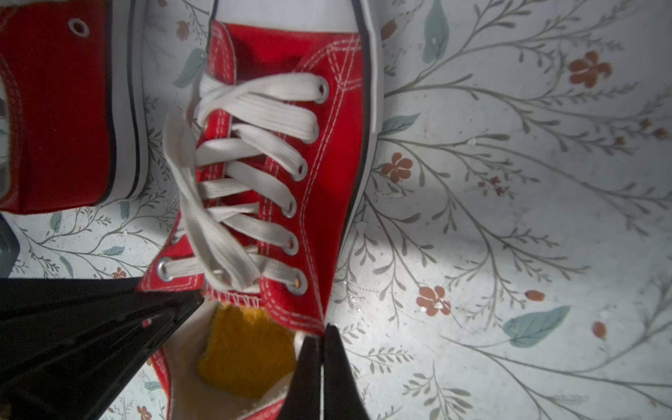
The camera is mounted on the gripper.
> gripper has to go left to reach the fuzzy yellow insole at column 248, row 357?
yes
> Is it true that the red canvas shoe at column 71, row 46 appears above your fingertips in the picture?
Yes.
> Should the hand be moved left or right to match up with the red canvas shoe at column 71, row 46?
Pretty sure it's left.
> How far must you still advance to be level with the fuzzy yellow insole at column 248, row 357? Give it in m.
Around 0.025 m to go.
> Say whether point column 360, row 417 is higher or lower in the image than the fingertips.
In the image, point column 360, row 417 appears lower than the fingertips.
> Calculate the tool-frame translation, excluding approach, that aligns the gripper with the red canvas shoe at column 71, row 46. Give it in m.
Shift 0.143 m left and 0.104 m up.
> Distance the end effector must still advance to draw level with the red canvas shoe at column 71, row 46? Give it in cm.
The red canvas shoe at column 71, row 46 is 9.0 cm ahead.
